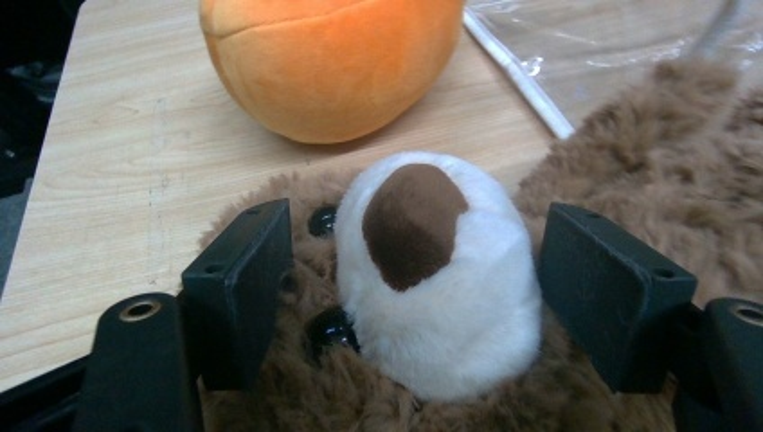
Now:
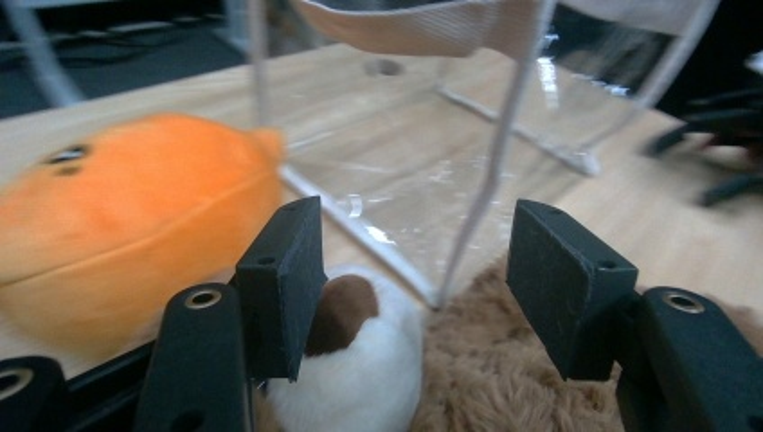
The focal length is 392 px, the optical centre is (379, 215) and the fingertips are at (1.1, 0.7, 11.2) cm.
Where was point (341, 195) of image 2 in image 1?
[526, 57]
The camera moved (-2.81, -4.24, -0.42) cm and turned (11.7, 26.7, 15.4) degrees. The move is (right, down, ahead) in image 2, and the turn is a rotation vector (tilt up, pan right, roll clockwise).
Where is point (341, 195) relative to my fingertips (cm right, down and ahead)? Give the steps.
Match in image 1: (526, 57)
Lens distortion: small
Without the rotation = (526, 57) rotated by (-11.7, -26.7, -15.4) degrees = (303, 142)
Disparity in y = 142 - 195 = -53 px
Pixels from centre = 142 - 215 = -73 px
Depth = (focal length × move down - pixels from centre × move ahead) / disparity = (392 × (-4.24) - (-73) × (-0.42)) / (-53) = (-1662.08 - 30.66) / (-53) = -1692.74 / (-53) = 31.9 cm
Right of the camera = (x - centre x) × depth / focal length = (341 - 379) × 31.9 / 392 = -3.1 cm
Down from the camera = (y - centre y) × depth / focal length = (195 - 215) × 31.9 / 392 = -1.6 cm
Offset = (right, down, depth) - fingertips = (-3.1, -1.6, 31.9) - (1.1, 0.7, 11.2) = (-4.2, -2.3, 20.7) cm
Between the fingers? no
